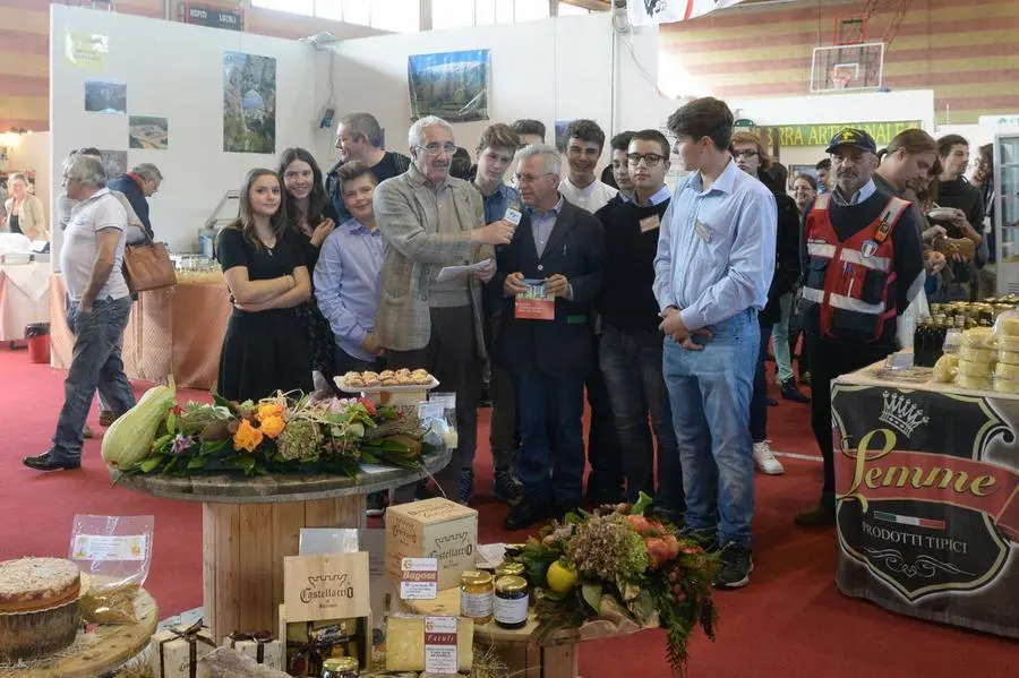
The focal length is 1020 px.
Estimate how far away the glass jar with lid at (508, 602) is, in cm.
219.9
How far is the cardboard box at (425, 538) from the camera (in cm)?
237.9
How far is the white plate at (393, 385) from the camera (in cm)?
291.4
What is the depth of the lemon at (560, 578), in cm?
226.8
